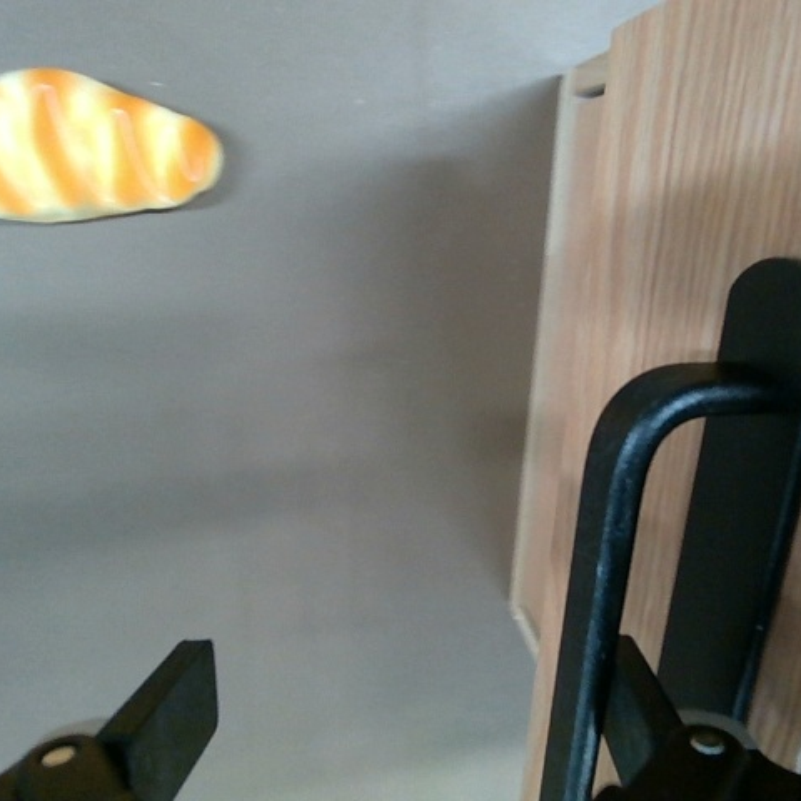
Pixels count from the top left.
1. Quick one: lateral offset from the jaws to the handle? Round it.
Right by 4 centimetres
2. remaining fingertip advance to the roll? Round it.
14 centimetres
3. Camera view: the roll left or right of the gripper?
Left
